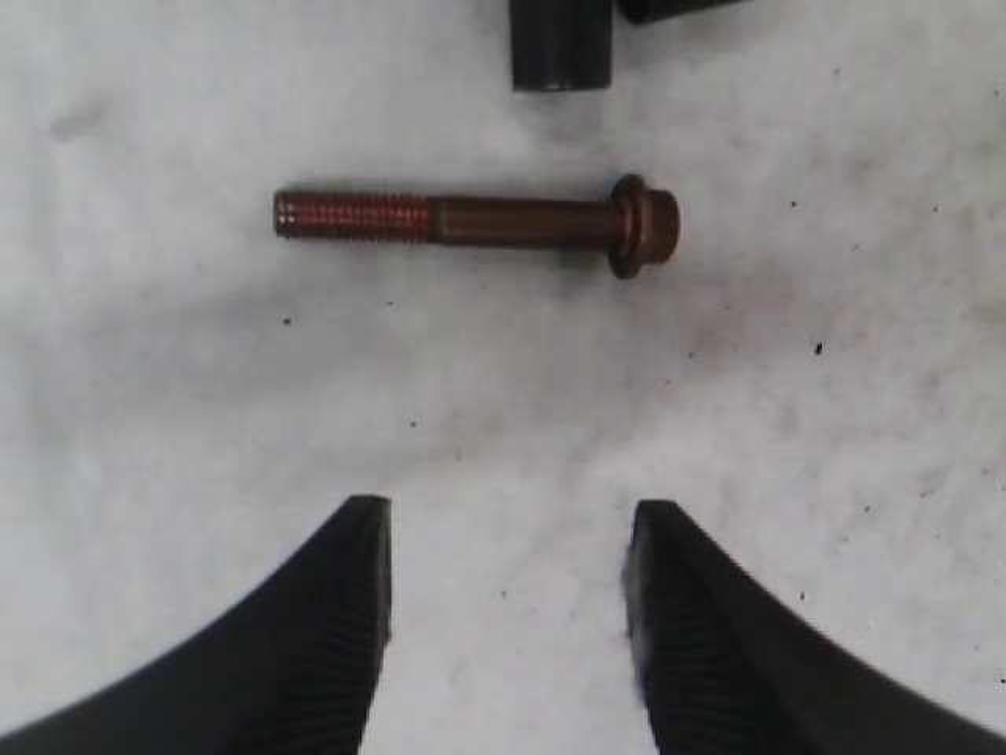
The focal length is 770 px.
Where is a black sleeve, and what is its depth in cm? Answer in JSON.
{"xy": [560, 46], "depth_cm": 12.9}
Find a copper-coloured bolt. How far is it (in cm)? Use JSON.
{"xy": [470, 219], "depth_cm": 14.1}
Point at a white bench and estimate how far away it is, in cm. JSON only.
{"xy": [175, 409], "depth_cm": 14.9}
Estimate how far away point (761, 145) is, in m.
0.16
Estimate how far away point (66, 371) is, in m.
0.14
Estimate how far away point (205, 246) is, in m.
0.14
